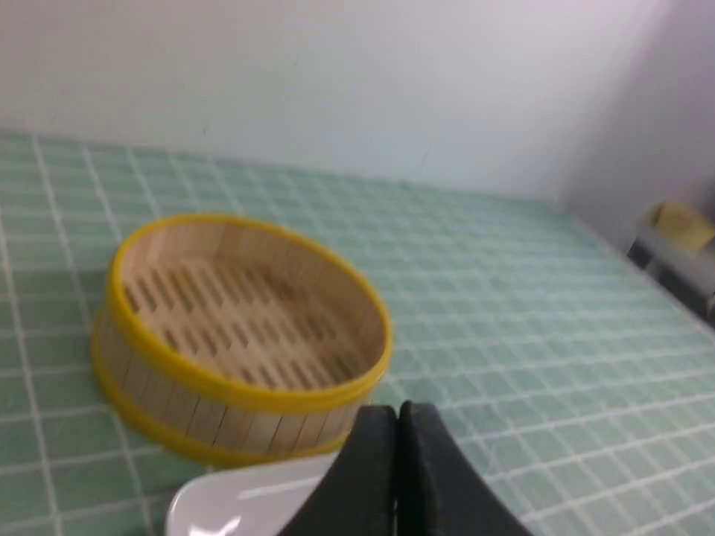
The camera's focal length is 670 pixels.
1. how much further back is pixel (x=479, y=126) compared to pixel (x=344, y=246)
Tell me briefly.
It's 23.7cm deeper.
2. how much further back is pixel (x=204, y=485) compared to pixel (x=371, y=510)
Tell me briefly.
It's 32.1cm deeper.
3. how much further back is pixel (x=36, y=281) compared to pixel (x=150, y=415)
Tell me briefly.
It's 9.7cm deeper.
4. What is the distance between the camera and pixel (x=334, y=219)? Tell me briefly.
Around 83.7cm.
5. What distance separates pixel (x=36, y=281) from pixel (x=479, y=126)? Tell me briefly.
69.3cm
